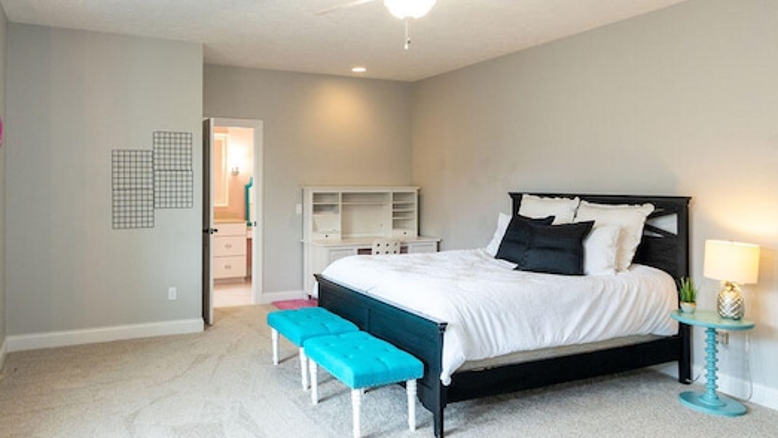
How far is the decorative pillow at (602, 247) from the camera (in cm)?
398.0
